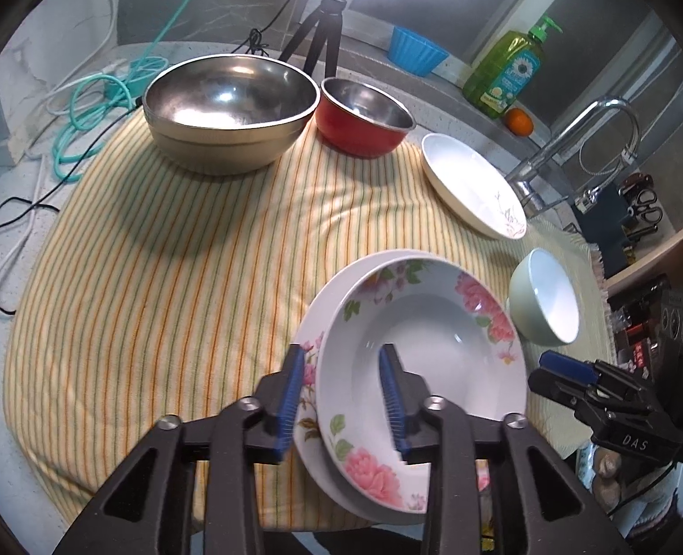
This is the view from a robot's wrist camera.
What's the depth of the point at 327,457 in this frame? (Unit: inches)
Its depth is about 4.9 inches.
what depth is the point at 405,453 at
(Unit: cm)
6.6 centimetres from the camera.
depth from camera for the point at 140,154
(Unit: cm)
The camera is 18.5 centimetres from the point at 140,154.
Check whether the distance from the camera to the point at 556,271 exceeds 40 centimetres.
No
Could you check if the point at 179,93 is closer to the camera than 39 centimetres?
Yes
